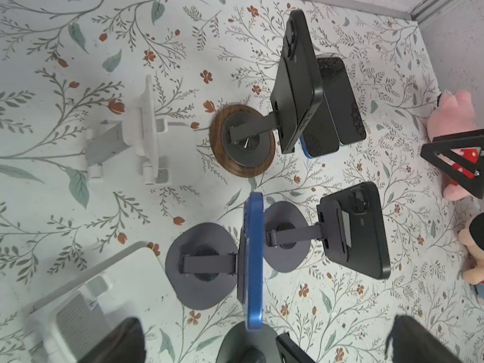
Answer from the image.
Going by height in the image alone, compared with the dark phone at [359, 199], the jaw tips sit lower.
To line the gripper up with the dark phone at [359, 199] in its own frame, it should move 2.9 in to the right and 1.3 in down.
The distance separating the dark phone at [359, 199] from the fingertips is 6.1 in.
